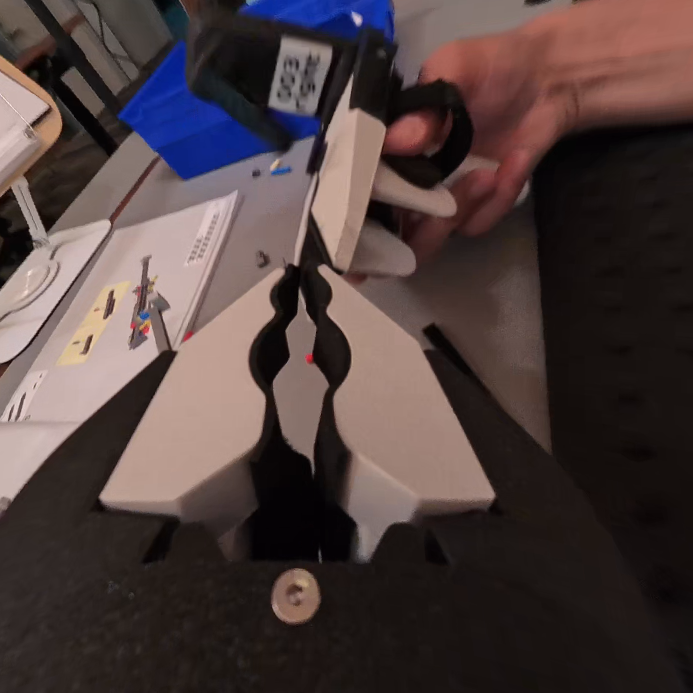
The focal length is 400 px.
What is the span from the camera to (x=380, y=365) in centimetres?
9.4

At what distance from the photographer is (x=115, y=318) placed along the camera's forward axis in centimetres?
36.6

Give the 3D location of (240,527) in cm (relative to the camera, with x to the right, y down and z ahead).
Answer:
(-5.5, 9.0, 20.6)

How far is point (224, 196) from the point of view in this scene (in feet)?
1.41

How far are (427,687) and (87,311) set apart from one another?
17.74 inches

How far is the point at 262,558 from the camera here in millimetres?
200

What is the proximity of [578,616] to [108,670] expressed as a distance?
5.7 cm

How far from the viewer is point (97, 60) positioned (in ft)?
12.51

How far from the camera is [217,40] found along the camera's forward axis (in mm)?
187

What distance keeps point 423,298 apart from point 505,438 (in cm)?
18.6

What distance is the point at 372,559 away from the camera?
5.9 centimetres

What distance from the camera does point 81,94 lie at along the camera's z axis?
3.59 m

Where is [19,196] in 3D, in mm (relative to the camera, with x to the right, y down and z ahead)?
(-401, -184, 437)

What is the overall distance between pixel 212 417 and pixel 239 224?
1.142ft

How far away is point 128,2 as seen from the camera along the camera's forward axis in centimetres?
417.4

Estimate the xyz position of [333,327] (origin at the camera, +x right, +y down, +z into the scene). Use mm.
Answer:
(-4, -6, 105)

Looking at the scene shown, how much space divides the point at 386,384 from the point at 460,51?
17.9 centimetres
